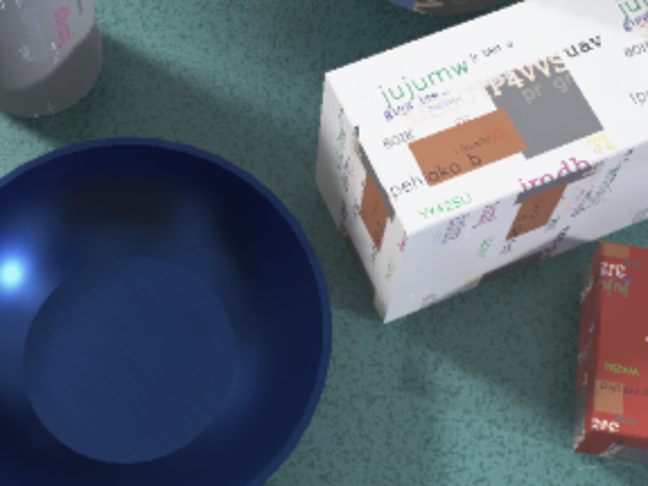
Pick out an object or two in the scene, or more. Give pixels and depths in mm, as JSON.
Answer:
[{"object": "bowl", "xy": [120, 340], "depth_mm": 450}]

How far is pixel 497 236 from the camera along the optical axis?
0.42m

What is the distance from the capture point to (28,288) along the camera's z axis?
17.74 inches

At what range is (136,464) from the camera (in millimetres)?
433

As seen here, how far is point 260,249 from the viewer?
447mm
